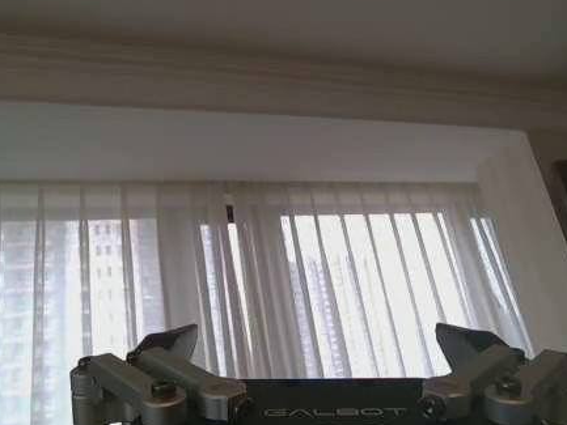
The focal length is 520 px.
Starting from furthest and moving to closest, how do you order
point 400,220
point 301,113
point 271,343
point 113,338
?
point 400,220 → point 271,343 → point 113,338 → point 301,113

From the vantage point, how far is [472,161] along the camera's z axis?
2.893m

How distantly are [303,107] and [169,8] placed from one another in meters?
0.653

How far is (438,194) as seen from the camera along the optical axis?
3415 mm

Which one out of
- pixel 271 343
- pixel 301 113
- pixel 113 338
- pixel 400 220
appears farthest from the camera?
pixel 400 220

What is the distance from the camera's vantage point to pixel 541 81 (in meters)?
2.671

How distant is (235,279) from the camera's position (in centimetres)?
271.0

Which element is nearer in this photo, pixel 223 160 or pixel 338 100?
pixel 338 100

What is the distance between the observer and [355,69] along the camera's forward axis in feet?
7.473

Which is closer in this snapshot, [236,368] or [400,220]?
[236,368]

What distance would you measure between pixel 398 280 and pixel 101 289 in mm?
1652

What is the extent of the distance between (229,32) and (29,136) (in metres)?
0.874

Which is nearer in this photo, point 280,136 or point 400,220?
point 280,136

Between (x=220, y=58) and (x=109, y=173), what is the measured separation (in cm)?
81.0

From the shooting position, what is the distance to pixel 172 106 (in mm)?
1949

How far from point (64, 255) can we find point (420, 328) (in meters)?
1.951

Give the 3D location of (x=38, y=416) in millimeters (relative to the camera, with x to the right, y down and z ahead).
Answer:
(-1019, 851, 2148)

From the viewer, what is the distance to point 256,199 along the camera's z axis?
2.945 meters

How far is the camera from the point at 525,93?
104.61 inches

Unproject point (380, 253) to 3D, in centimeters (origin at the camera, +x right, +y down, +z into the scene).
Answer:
(57.9, 24.1, 307.2)

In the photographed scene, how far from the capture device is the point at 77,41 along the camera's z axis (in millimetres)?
1863

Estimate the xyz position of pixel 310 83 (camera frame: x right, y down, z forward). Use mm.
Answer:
(118, -552, 2198)

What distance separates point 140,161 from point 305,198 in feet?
3.461
